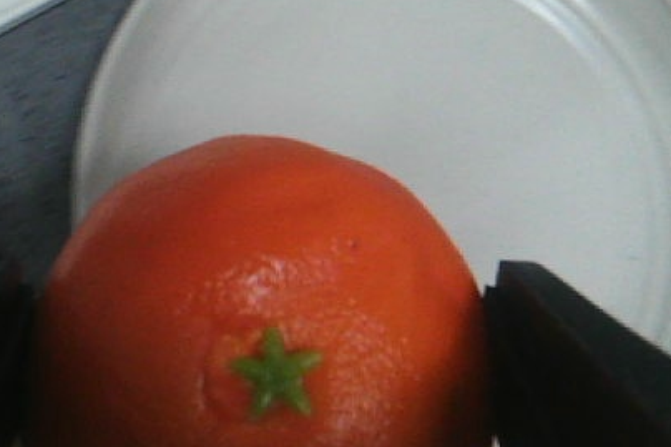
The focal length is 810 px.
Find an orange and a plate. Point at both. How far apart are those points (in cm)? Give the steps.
Orange: pixel (259, 374), depth ~ 9.0 cm
Plate: pixel (432, 22), depth ~ 26.2 cm
Difference in the image plane ~ 8.3 cm
Depth difference = 26.2 - 9.0 = 17.2 cm
Distance = sqrt(difference in the image plane**2 + depth difference**2) = sqrt(8.3**2 + 17.2**2) = 19.1 cm
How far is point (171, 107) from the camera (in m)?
0.238
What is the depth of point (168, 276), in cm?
9.6
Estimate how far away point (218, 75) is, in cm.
24.2
